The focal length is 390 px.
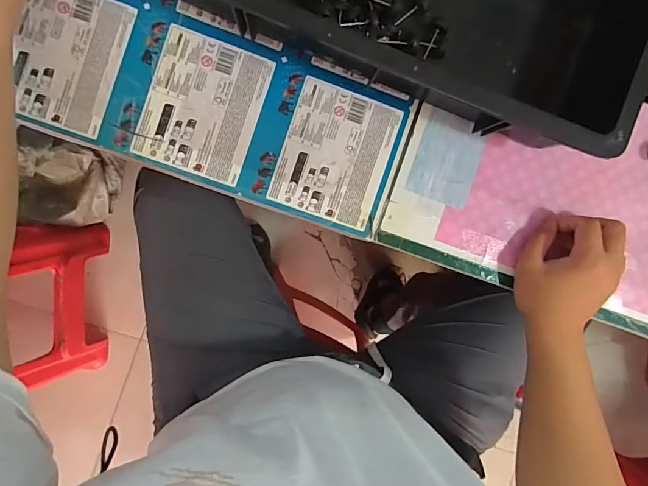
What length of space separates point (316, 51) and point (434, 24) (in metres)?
0.120

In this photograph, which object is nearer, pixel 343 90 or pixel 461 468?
pixel 461 468

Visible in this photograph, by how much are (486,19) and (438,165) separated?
158mm

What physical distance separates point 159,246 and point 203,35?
0.275m

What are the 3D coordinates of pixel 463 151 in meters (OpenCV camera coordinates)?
(0.150, -0.099, 0.421)

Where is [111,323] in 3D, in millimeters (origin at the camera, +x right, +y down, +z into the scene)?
(-586, 221, 1083)

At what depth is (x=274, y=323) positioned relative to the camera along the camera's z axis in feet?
1.829

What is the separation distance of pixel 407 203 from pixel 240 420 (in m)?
0.270

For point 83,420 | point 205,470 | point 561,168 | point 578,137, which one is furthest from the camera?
point 83,420

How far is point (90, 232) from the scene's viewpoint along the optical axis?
104.1 cm

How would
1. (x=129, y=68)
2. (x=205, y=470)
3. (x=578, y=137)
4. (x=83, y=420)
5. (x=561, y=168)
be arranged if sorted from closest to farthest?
(x=205, y=470)
(x=578, y=137)
(x=129, y=68)
(x=561, y=168)
(x=83, y=420)

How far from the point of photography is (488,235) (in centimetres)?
42.7

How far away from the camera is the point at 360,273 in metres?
1.153

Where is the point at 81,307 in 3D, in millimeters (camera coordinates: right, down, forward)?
(-590, 158, 955)

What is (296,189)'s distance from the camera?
1.339ft

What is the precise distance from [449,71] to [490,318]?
1.186 feet

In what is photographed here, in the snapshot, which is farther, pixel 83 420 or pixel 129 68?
pixel 83 420

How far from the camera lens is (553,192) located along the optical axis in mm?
428

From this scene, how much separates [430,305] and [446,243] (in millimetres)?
393

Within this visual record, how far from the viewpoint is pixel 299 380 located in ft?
1.439

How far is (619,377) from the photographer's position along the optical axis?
4.244ft

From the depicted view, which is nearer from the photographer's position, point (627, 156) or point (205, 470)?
point (205, 470)

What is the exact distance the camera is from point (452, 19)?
15.76 inches
